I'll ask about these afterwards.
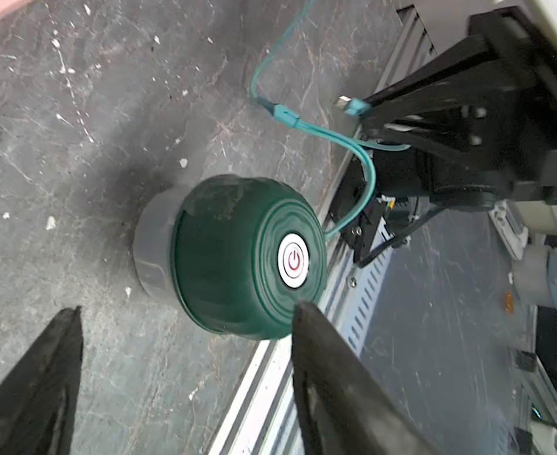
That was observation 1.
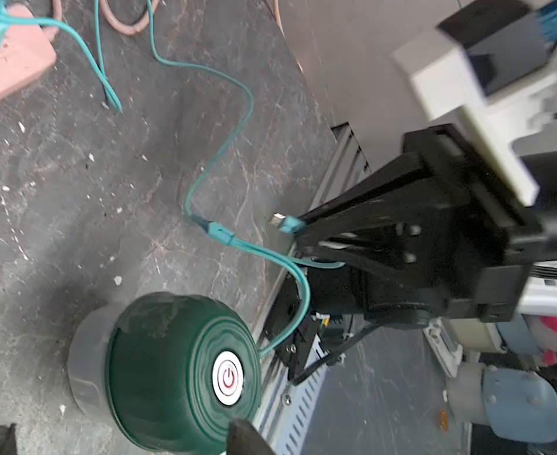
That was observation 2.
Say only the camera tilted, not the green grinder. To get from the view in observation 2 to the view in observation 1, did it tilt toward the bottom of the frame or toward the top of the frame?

toward the bottom of the frame

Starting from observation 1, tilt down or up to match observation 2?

up

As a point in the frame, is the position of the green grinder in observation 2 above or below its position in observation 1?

below

